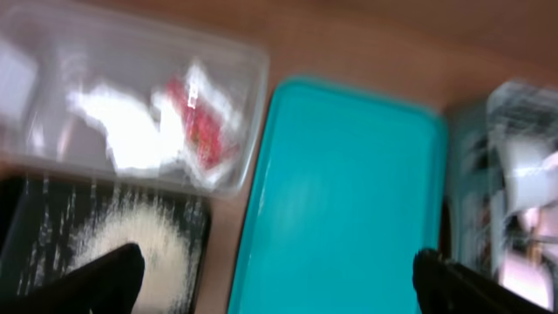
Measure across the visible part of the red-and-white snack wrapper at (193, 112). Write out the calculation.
Actual size ≈ 16.1 cm
Edges: (171, 78), (231, 168)
Apparent size = √((231 - 171)² + (168 - 78)²) = 108 px
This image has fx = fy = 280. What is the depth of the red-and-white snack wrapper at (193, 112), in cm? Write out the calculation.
Distance from the camera = focal length · actual size / apparent size = 280 · 16.1 / 108 = 41.7 cm
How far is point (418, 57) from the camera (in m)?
0.522
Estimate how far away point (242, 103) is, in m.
0.433
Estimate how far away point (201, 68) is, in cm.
42.0
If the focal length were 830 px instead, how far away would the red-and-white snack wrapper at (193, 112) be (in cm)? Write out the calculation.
Distance from the camera = focal length · actual size / apparent size = 830 · 16.1 / 108 = 123.7 cm
